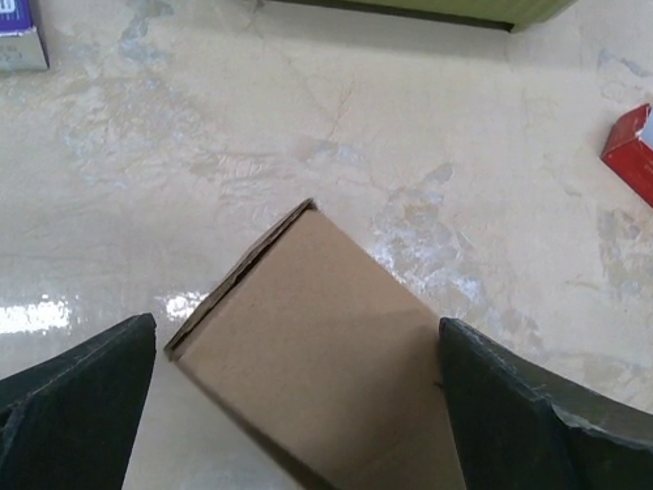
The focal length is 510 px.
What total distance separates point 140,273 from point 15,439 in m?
0.235

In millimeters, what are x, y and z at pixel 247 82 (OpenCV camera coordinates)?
(-56, -114, 358)

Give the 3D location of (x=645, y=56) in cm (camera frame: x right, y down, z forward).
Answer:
(32.6, -19.2, 51.7)

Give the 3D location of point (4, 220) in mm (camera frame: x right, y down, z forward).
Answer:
(-184, -14, 287)

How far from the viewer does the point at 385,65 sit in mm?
403

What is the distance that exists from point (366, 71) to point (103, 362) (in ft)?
1.102

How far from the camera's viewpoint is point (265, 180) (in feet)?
1.136

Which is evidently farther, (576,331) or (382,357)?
(576,331)

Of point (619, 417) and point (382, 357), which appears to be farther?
point (382, 357)

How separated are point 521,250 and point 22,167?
355 millimetres

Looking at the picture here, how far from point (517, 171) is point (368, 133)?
0.444 feet

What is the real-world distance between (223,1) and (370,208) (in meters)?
0.184

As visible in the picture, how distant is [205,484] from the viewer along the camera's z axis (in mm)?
290

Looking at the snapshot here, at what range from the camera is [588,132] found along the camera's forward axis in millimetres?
462

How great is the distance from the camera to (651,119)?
0.435 metres

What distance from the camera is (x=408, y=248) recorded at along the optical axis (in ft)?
1.216

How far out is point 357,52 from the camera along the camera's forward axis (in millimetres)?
396

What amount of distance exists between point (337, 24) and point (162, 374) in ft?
0.942

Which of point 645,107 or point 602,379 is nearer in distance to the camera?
point 602,379

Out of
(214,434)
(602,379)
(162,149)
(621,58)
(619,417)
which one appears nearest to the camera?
(619,417)

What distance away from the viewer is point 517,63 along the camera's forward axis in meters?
0.453

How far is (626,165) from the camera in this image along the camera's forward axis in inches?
17.64

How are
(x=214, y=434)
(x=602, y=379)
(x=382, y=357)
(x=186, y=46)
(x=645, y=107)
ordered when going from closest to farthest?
(x=382, y=357)
(x=214, y=434)
(x=186, y=46)
(x=602, y=379)
(x=645, y=107)
